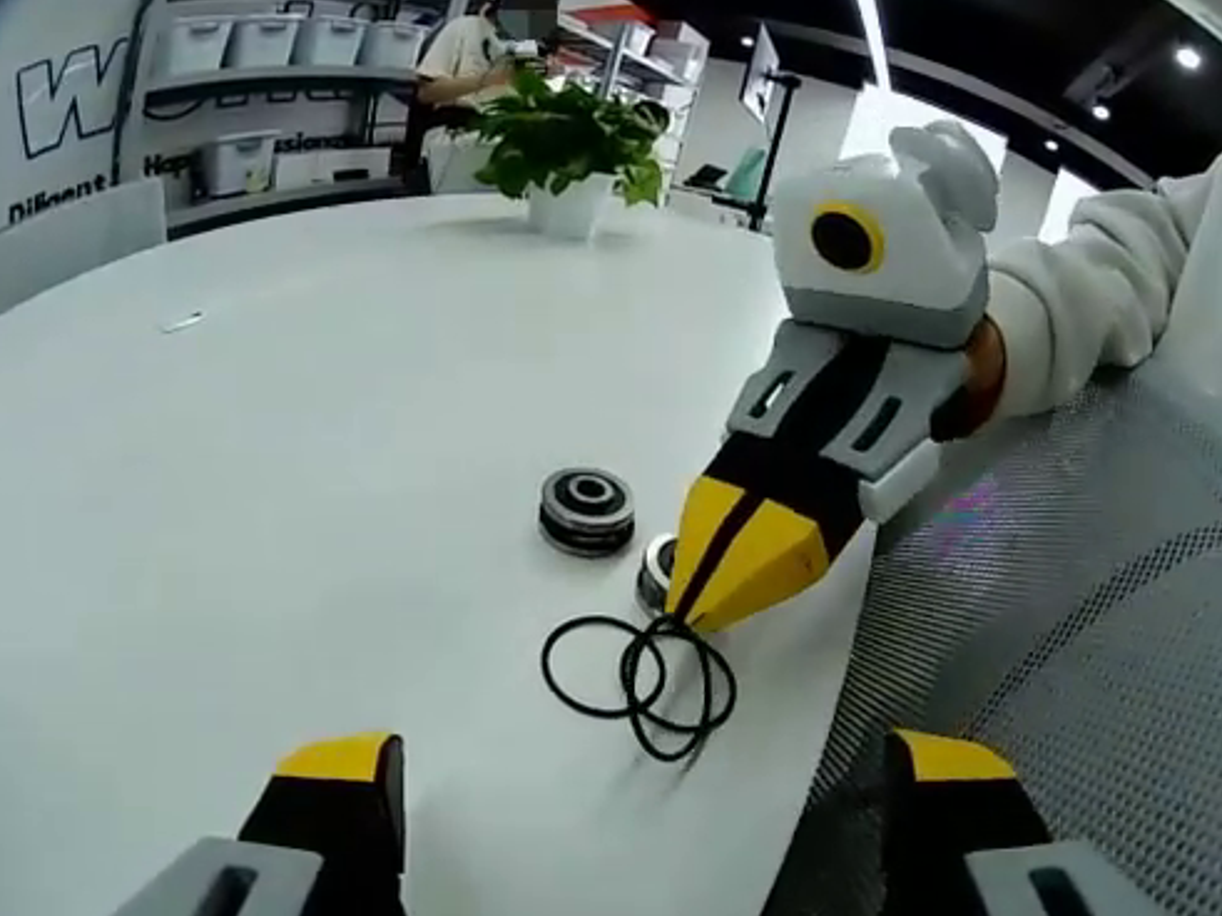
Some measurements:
Query: The dark metal wheel — how wide is it in reality?
Result: around 40 mm
Query: Depth to the dark metal wheel, please.
Result: around 221 mm
Query: Using depth, how far is the potted plant near x=568, y=143 from the dark metal wheel near x=588, y=509?
Result: around 766 mm
